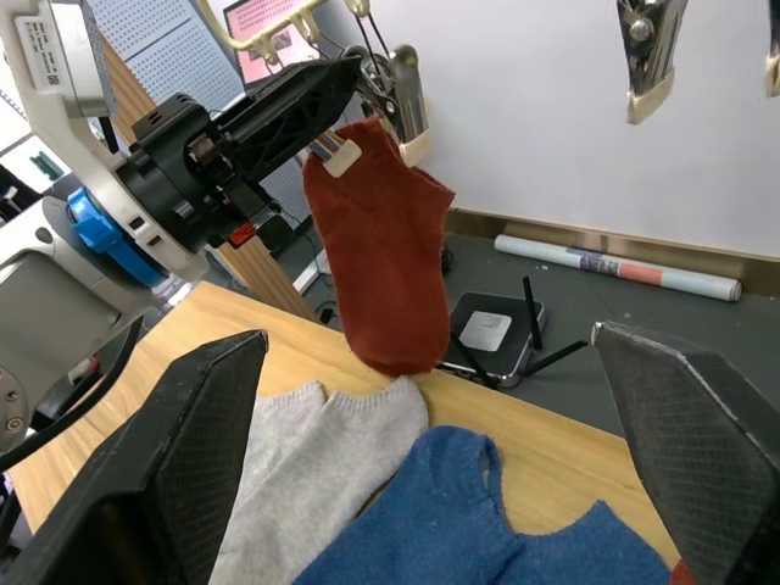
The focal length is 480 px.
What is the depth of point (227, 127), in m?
0.19
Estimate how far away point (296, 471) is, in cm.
34.3
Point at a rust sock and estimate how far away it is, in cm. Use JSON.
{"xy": [378, 213], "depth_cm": 29.4}
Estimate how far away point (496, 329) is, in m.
1.12
